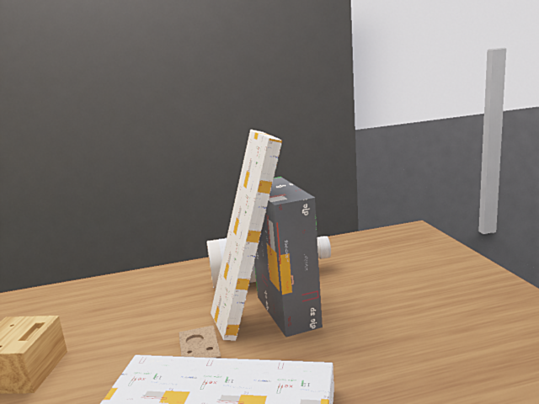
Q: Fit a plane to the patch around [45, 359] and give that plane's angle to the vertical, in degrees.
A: 0
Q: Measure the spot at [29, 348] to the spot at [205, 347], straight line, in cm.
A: 16.9
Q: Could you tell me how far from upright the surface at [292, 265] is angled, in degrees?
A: 0
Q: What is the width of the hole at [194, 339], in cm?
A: 2.0
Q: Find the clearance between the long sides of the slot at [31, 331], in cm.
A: 1.1
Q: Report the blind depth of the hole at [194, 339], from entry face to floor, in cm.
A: 0.4
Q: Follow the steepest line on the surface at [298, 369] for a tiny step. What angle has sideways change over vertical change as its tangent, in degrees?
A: 90
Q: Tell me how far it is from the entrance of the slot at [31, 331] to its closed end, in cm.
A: 0.7
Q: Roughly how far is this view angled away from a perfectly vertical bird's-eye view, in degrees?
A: 73
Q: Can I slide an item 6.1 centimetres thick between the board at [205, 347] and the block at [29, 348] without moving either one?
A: Yep
